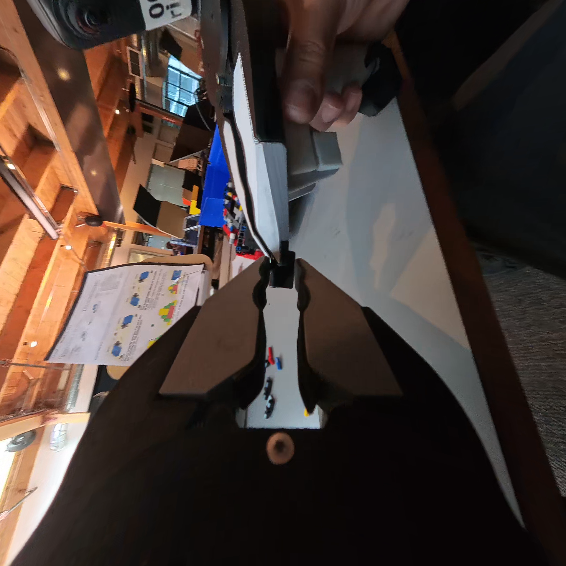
the point at (17, 41) distance from lens	297 centimeters
the point at (454, 270) depth (from camera)	12 centimeters
distance from camera to the point at (208, 143)	92 centimeters
the point at (33, 318) distance from the point at (17, 41)	430 centimeters
